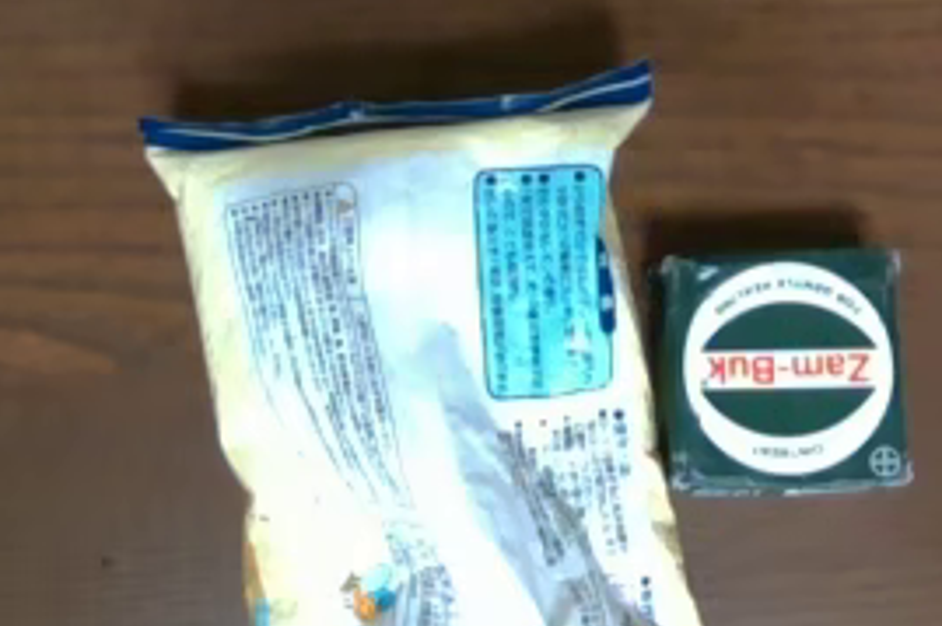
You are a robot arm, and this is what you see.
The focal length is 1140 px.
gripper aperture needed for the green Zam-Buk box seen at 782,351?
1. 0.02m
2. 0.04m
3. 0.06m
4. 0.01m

3. 0.06m

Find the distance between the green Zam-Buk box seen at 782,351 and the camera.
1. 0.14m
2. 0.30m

2. 0.30m

